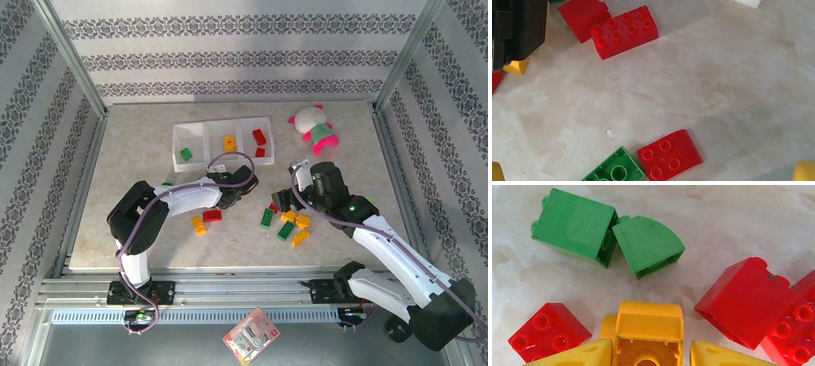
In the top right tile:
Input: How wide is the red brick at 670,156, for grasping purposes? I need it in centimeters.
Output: 3.1 cm
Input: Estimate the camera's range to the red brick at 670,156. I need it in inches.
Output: 9.7 in
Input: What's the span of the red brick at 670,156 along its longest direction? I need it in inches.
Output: 1.9 in
